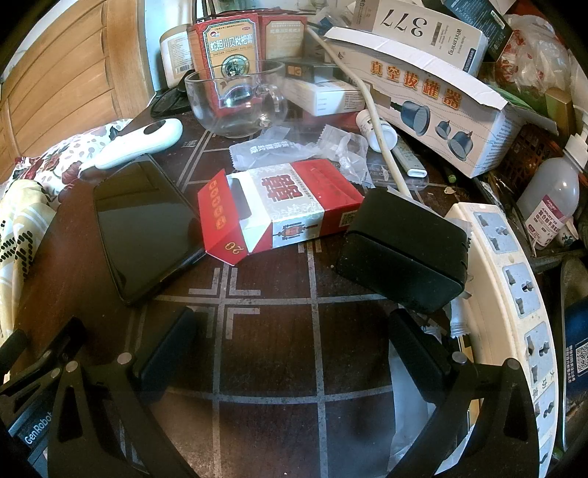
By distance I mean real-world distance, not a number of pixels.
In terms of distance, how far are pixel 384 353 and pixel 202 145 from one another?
0.244m

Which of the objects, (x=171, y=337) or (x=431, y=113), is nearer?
(x=171, y=337)

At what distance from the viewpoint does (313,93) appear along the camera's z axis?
0.184m

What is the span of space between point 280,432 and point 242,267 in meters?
0.091

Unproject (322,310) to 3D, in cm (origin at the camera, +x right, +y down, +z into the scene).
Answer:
(1.4, 3.4, 11.4)

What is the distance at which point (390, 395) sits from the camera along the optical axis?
87mm

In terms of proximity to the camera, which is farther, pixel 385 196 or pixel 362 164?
pixel 362 164

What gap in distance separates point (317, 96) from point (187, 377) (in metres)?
0.242

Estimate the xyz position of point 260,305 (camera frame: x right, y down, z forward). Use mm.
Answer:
(-18, 31, 115)

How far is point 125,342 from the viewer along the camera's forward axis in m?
0.095

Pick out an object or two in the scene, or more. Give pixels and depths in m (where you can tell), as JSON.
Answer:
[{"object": "glass cup", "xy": [235, 99]}, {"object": "red cigarette box", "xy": [279, 210], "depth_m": 0.115}, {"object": "black phone", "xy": [143, 228], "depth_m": 0.130}, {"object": "black adapter", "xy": [404, 254], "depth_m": 0.086}, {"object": "white power strip", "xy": [515, 287]}]

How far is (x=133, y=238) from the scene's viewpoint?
0.125 m

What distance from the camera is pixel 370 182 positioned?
0.511ft

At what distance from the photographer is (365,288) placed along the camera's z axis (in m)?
0.121

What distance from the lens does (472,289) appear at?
95mm

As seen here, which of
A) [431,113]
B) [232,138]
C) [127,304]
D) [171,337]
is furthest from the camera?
[232,138]

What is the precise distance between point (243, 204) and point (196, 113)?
0.149m

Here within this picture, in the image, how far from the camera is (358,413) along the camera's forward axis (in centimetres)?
8.3
